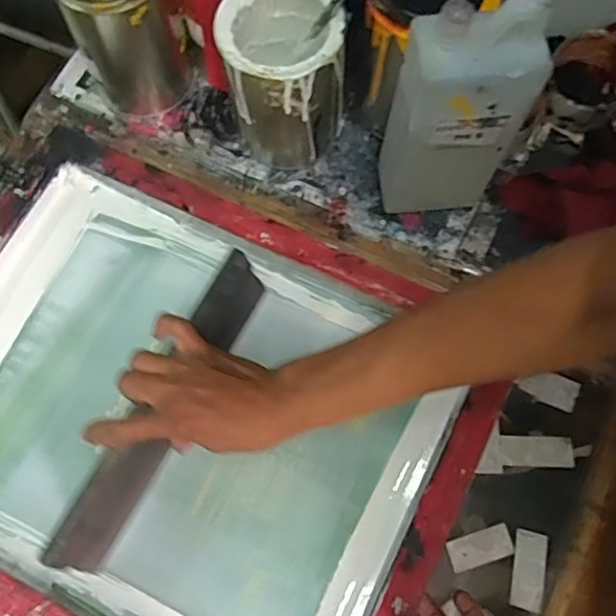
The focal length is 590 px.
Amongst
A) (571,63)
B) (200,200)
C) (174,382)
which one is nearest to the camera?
(174,382)

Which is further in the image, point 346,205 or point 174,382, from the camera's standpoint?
point 346,205

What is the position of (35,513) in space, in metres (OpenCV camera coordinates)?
(-0.240, 0.181, 0.498)

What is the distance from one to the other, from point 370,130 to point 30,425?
1.470 feet

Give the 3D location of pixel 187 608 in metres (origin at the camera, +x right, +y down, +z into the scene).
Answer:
(-0.102, 0.252, 0.478)

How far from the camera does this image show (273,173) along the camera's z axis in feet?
2.036

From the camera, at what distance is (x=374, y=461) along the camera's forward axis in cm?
51.5

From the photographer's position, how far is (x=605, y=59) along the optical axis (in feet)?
2.037

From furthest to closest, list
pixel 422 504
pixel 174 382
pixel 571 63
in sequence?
pixel 571 63, pixel 422 504, pixel 174 382

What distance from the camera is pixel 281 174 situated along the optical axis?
621 mm

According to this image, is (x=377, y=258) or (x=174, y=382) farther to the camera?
(x=377, y=258)

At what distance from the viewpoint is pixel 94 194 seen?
1.982ft

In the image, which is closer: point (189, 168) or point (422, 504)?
point (422, 504)

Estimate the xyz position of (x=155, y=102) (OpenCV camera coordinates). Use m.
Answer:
(-0.163, -0.217, 0.630)

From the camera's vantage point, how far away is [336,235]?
0.598 metres

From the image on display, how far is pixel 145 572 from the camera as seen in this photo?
0.487m

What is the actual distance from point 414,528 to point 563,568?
0.140 m

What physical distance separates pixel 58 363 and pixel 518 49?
1.521ft

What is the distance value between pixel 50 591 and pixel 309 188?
1.455 ft

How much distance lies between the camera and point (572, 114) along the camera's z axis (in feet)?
1.991

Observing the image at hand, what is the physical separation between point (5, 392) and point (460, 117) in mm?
464

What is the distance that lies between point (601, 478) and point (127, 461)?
0.405 metres

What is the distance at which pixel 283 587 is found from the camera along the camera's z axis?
0.483 m
